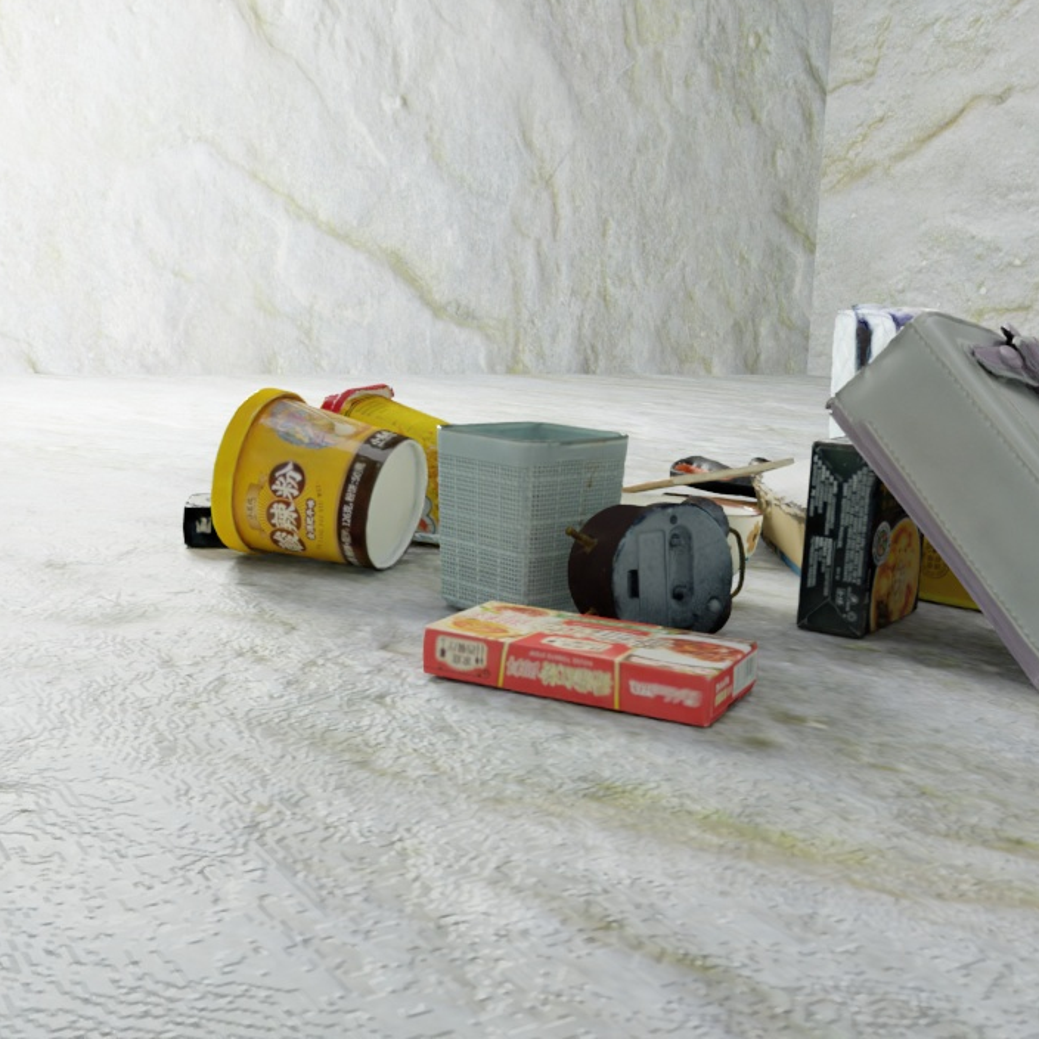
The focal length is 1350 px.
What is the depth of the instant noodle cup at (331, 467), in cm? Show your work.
Opposite edges: (216, 459), (423, 511)
Physical size ≈ 14.8 cm
Size in pixels = sqrt((423 - 216)^2 + (511 - 459)^2) = 213 px
Depth = focal length * physical size / size in pixels = 1350 * 14.8 / 213 = 93.8 cm
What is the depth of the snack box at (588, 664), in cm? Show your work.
Opposite edges: (423, 634), (752, 689)
Physical size ≈ 16.6 cm
Size in pixels = sqrt((752 - 423)^2 + (689 - 634)^2) = 334 px
Depth = focal length * physical size / size in pixels = 1350 * 16.6 / 334 = 67.1 cm
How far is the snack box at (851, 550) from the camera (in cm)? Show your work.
Opposite edges: (851, 445), (835, 636)
Physical size ≈ 11.8 cm
Size in pixels = sqrt((851 - 835)^2 + (636 - 445)^2) = 192 px
Depth = focal length * physical size / size in pixels = 1350 * 11.8 / 192 = 83.0 cm
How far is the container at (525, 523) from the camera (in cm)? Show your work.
Opposite edges: (437, 498), (621, 498)
Physical size ≈ 11.1 cm
Size in pixels = 621 - 437 = 184 px
Depth = focal length * physical size / size in pixels = 1350 * 11.1 / 184 = 81.4 cm
